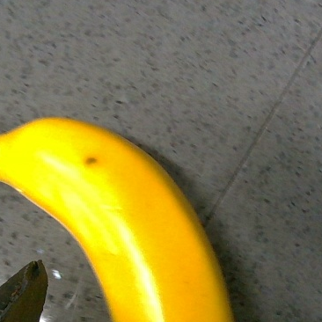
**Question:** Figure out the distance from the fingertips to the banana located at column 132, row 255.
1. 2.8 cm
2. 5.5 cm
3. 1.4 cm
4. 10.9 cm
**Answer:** 3. 1.4 cm

